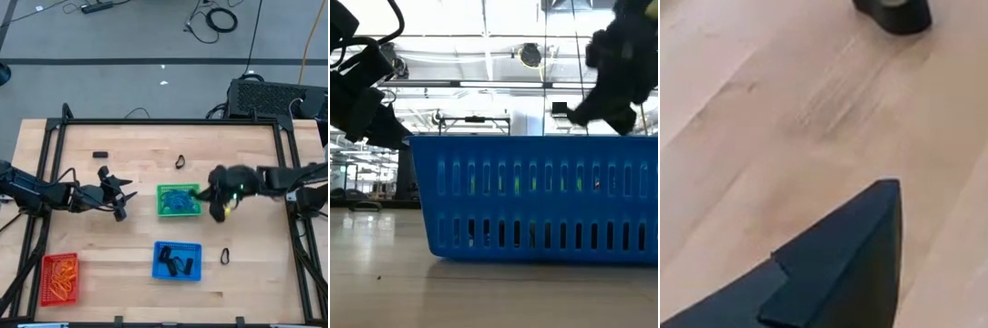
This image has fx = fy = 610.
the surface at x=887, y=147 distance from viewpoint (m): 0.258
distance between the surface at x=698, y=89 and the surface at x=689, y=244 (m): 0.098
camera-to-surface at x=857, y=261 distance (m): 0.077
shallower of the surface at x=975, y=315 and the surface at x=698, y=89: surface at x=975, y=315
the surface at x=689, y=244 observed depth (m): 0.257
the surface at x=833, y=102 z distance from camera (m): 0.288
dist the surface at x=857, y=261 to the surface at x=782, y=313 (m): 0.015
